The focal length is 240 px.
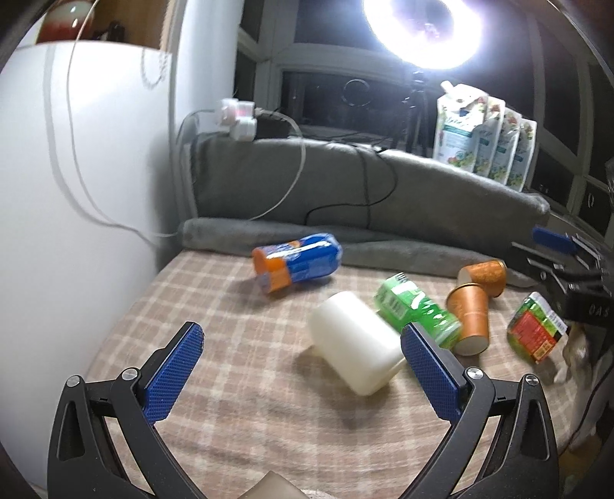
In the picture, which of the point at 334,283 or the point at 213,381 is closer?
the point at 213,381

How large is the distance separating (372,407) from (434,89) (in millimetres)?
656

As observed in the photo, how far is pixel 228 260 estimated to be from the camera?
1.272 feet

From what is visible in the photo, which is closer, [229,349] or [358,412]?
[358,412]

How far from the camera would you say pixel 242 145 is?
36.5cm

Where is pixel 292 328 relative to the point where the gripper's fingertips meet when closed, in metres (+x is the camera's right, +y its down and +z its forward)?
(-0.013, 0.054, 0.149)

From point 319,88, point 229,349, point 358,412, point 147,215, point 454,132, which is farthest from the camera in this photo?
point 319,88

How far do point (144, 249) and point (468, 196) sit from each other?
604mm

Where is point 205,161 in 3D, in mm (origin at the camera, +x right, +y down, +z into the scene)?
(-177, -170, 381)

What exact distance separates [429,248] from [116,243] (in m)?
0.529

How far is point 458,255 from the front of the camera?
37.9 centimetres

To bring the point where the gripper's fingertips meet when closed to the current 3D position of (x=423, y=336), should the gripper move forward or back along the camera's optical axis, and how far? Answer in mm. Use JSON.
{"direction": "back", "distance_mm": 42}

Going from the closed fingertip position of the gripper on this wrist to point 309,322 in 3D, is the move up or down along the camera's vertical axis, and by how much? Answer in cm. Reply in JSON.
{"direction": "down", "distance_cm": 3.3}

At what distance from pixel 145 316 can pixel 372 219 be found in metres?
0.395

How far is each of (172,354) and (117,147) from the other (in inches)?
13.27

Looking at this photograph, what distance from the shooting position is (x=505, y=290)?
1.184ft

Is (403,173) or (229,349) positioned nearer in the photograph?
(229,349)

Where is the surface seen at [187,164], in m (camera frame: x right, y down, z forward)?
(-0.212, -0.168, 0.376)

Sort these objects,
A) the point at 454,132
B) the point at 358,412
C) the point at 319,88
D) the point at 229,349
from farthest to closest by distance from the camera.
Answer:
the point at 319,88, the point at 454,132, the point at 229,349, the point at 358,412

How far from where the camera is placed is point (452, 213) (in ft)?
1.239

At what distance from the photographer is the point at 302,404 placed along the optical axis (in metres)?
0.194

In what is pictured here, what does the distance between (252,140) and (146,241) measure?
0.259 metres

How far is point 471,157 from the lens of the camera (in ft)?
1.341

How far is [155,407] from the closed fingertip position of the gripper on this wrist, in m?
0.091

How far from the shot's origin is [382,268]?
40.2 centimetres

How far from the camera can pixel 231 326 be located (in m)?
0.272

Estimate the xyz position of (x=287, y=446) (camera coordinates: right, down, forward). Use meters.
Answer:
(-0.013, 0.166, 0.155)
